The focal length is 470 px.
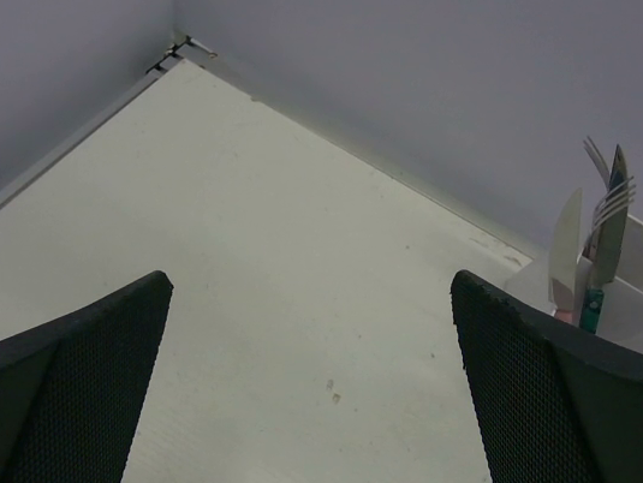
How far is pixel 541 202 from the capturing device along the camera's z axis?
49.9 cm

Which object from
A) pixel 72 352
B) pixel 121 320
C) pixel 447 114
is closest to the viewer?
pixel 72 352

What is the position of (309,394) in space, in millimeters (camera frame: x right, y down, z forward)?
(-9, 119, 366)

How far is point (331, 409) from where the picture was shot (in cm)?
36.5

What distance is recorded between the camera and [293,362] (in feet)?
1.232

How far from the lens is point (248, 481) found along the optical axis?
0.324m

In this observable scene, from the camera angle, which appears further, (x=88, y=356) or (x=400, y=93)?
(x=400, y=93)

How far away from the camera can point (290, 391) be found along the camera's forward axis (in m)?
0.363

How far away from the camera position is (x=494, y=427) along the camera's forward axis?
0.112 metres

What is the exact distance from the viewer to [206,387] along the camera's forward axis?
1.142 ft

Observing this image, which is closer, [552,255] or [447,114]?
[552,255]

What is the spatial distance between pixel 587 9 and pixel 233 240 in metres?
0.346

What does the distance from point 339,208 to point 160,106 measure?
0.208 m

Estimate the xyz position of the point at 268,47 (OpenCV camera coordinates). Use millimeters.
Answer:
(-58, -215, 513)

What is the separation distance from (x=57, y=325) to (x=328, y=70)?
448 mm

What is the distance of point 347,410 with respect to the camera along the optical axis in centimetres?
36.8

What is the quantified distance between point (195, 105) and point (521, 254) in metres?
0.382

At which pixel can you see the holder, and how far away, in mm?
(642, 293), 360 mm
